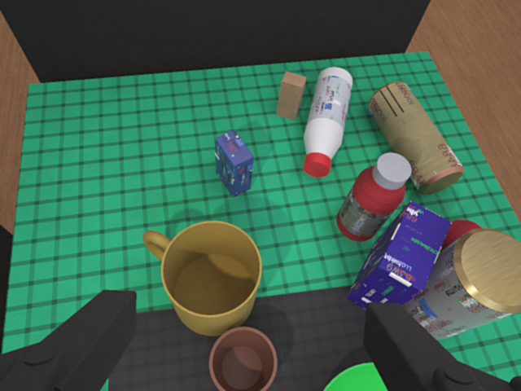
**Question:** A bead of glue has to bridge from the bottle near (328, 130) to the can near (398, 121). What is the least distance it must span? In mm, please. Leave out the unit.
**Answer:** 24

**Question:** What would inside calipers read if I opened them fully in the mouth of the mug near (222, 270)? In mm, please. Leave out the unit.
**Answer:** 77

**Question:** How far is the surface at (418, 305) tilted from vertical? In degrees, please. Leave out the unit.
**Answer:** 0

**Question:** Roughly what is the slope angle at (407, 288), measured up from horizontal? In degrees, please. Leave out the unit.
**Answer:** 89

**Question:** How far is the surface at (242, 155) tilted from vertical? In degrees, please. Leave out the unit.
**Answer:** 89

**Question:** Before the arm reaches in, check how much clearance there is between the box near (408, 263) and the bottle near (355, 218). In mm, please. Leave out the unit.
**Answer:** 6

